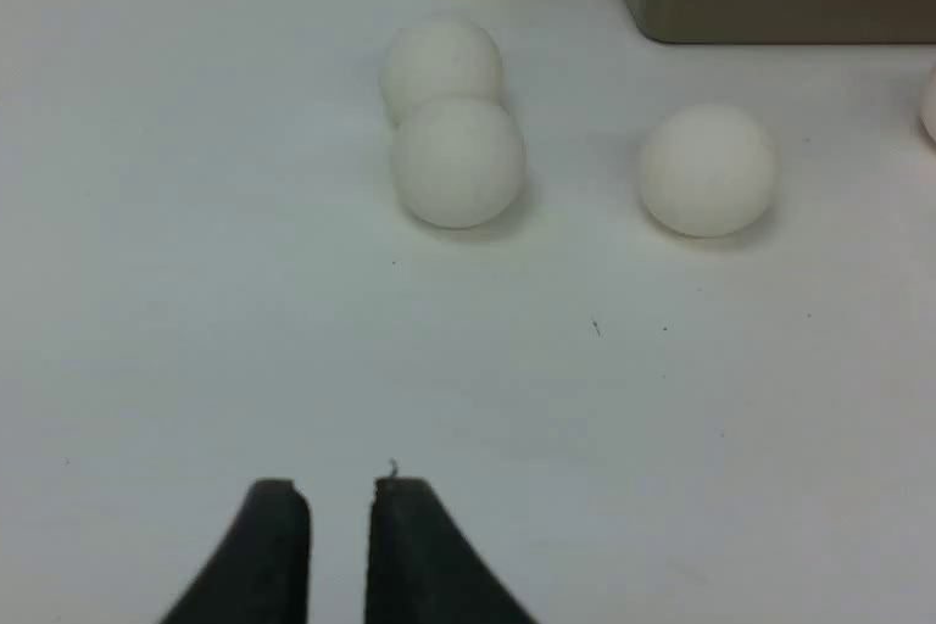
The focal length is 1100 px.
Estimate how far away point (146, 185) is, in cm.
34.4
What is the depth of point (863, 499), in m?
0.275
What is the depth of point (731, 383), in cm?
30.0
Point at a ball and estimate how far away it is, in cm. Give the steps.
Location: (707, 154)
Edges: (638, 171), (775, 171)
Span in pixels = 775 − 638 = 137 px
Actual span ≈ 3.9 cm
Distance from the camera = focal length × actual span / span in pixels = 1100 × 3.9 / 137 = 31.3 cm
